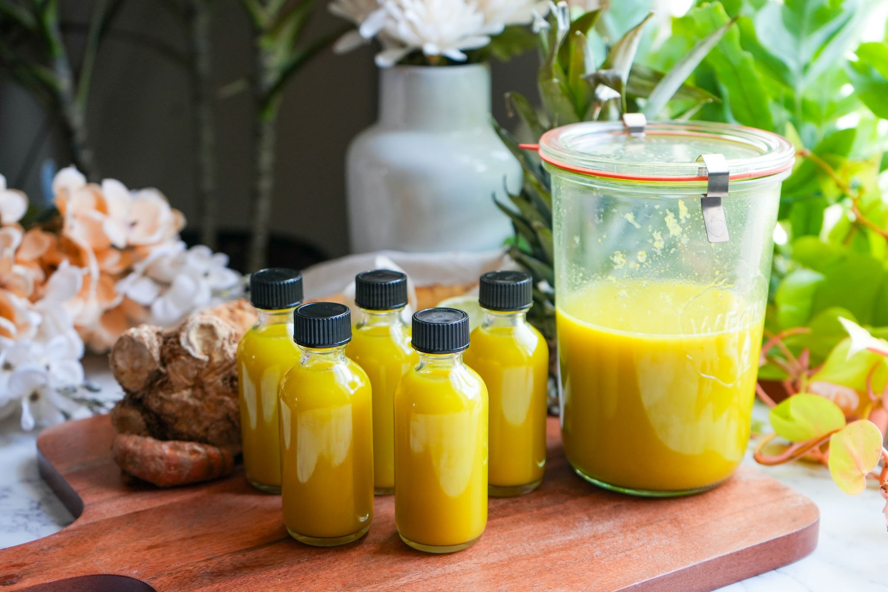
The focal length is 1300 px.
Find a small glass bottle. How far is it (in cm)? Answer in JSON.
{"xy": [326, 432], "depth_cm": 52.8}
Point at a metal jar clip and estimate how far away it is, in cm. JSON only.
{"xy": [715, 196], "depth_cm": 52.5}
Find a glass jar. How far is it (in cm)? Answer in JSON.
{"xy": [660, 295], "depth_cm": 56.0}
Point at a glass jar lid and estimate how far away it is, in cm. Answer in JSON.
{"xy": [665, 150], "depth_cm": 57.5}
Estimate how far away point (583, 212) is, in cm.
56.6
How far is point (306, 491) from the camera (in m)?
0.54
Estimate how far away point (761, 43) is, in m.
0.67
